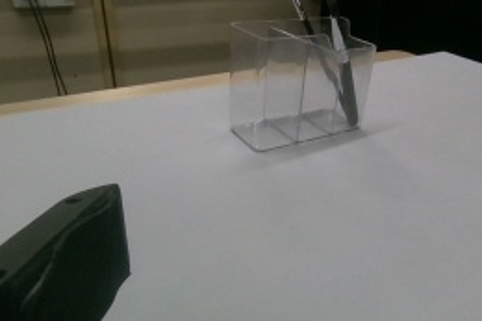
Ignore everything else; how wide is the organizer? The organizer is roughly 5.2 inches across.
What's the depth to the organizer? Looking through the camera, the organizer is about 13.5 inches away.
